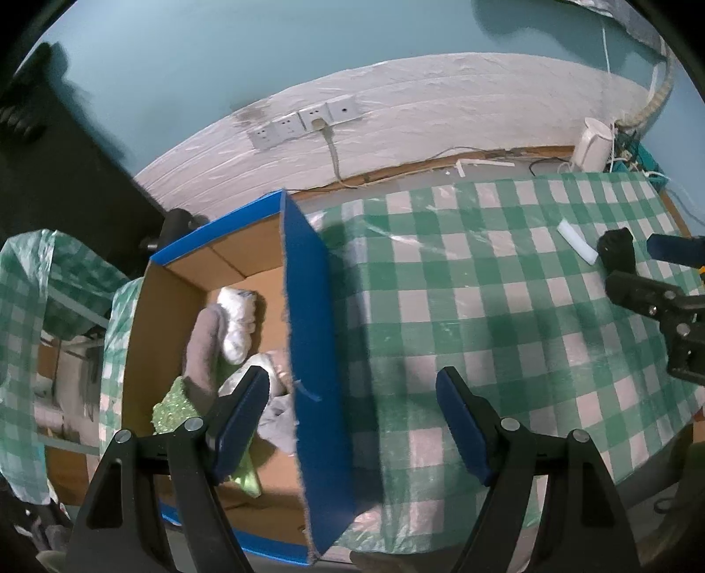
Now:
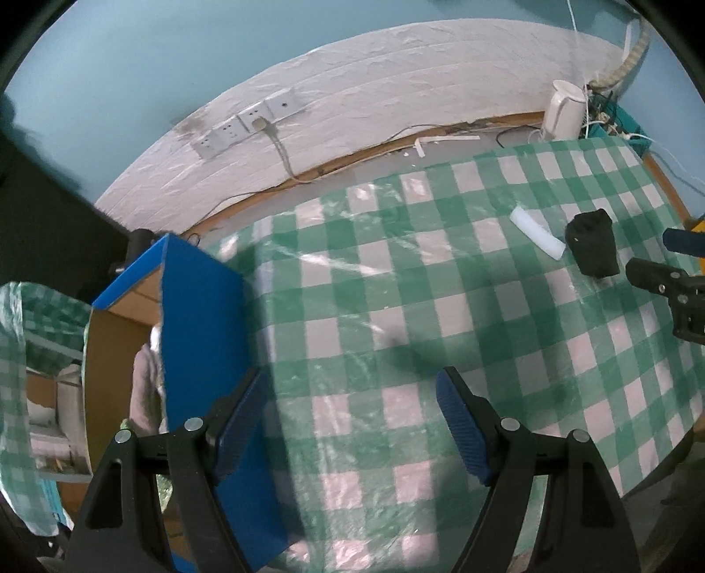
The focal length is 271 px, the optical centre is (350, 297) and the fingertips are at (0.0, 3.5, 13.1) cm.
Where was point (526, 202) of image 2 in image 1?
[569, 218]
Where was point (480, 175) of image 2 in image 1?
[535, 192]
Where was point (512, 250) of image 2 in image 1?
[558, 253]
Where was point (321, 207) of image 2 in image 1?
[410, 199]
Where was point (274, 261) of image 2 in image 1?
[367, 237]
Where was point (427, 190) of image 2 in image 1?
[496, 198]
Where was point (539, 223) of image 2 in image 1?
[579, 235]
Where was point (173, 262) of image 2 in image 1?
[289, 214]
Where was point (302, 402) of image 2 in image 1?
[394, 361]
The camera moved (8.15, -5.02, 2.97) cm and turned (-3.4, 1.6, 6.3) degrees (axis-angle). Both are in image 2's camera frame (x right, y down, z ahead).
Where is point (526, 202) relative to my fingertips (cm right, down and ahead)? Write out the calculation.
In image 1: (569, 218)
Lens distortion: too large to triangulate
Depth ≈ 23.4 cm
Right of the camera ≈ 18.9 cm
Down from the camera ≈ -10.2 cm
From the fingertips = (right, down, depth) − fingertips = (18.9, -10.2, 23.4) − (0.0, 3.5, 13.1) = (18.9, -13.7, 10.3) cm
Would the fingertips close on that exact spot? no
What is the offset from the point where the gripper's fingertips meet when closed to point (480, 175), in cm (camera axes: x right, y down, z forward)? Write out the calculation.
In image 1: (535, 192)
Lens distortion: too large to triangulate
Depth ≈ 24.7 cm
Right of the camera ≈ 14.0 cm
Down from the camera ≈ -13.1 cm
From the fingertips = (right, down, depth) − fingertips = (14.0, -13.1, 24.7) − (0.0, 3.5, 13.1) = (14.0, -16.6, 11.6) cm
Would the fingertips close on that exact spot? no
